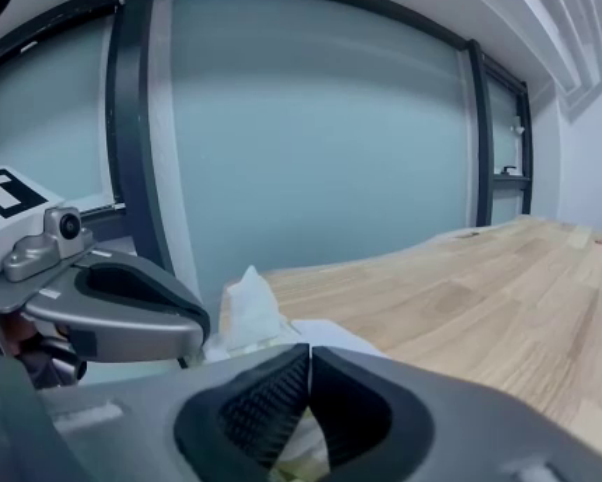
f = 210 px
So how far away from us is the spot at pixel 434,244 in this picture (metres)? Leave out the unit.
0.509
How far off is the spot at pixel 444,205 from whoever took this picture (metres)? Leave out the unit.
1.013
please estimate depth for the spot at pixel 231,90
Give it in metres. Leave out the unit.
0.606
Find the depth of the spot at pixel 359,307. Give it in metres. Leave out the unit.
0.291
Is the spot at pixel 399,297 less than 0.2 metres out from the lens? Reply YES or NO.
NO.
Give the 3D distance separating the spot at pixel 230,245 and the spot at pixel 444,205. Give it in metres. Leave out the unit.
1.091
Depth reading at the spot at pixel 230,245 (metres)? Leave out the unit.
0.736
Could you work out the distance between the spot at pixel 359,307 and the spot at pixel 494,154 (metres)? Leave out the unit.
1.651
